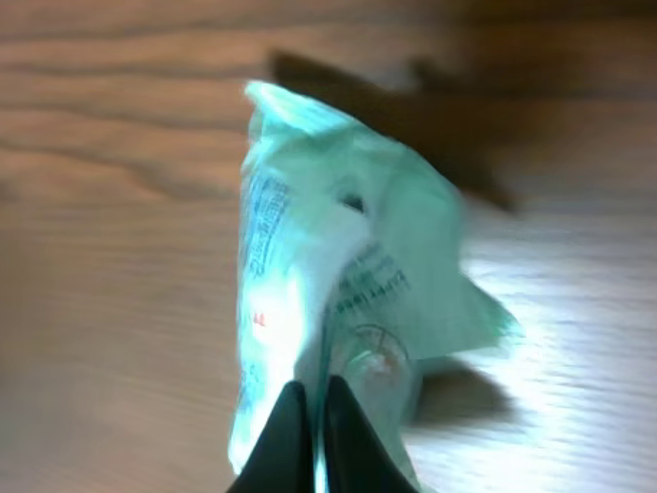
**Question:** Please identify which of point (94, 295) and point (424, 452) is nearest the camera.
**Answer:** point (424, 452)

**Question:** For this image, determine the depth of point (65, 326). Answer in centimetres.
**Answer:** 19.2cm

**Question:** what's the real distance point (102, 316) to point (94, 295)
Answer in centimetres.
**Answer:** 1.0cm

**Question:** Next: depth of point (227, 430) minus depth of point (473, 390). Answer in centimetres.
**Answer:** 4.8cm

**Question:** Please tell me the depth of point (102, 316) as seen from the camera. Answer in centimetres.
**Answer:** 17.9cm

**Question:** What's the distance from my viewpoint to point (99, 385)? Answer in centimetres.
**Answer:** 20.0cm

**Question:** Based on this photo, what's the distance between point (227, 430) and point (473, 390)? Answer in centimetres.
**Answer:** 9.8cm

